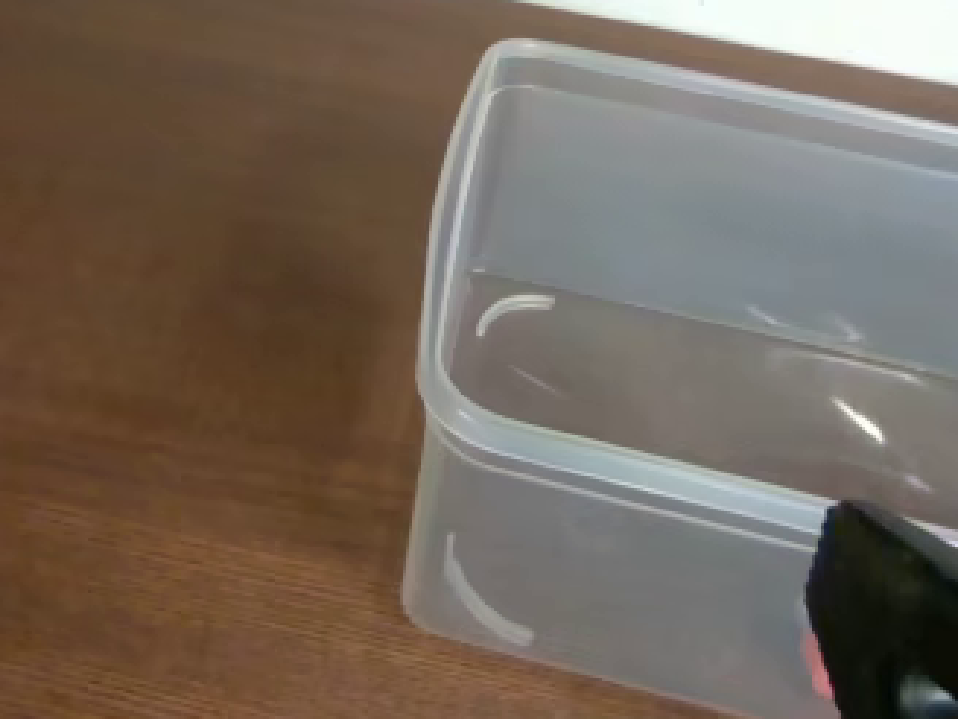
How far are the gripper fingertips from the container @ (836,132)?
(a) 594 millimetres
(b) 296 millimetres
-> (b)
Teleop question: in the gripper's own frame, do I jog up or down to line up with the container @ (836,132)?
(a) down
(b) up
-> (a)
